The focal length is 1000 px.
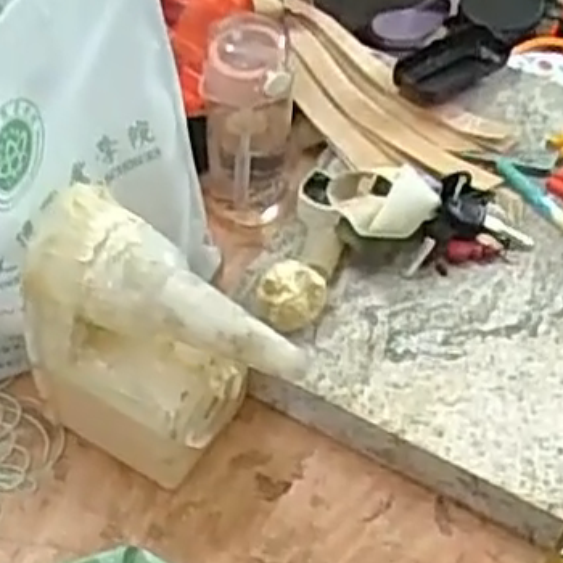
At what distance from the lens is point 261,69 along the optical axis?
2.502 ft

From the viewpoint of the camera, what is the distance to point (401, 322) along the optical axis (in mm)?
770

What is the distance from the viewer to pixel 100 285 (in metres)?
0.620

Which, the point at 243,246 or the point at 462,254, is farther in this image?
the point at 243,246

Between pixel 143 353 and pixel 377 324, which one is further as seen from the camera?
pixel 377 324

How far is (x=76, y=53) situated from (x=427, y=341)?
326 mm

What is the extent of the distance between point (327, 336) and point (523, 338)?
0.482ft

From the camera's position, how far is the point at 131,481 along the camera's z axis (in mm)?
735

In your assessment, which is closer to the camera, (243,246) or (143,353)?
(143,353)

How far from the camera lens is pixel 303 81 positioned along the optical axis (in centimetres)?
87.9

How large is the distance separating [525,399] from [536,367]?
0.030m

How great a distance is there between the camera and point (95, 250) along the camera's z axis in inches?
24.25

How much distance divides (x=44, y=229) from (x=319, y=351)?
0.770ft

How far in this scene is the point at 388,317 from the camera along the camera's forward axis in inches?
30.41

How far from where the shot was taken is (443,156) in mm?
860

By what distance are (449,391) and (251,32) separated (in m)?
0.307

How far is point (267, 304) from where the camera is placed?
74.0cm

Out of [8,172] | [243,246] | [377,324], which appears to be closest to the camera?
[8,172]

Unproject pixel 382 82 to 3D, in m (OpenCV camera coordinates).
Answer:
(0.089, -0.175, 0.922)

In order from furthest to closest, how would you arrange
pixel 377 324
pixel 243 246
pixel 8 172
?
pixel 243 246, pixel 377 324, pixel 8 172

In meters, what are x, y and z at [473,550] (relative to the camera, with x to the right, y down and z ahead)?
(0.137, 0.193, 0.709)

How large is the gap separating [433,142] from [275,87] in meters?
0.169

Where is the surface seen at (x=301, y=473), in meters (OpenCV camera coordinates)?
(0.015, 0.145, 0.745)
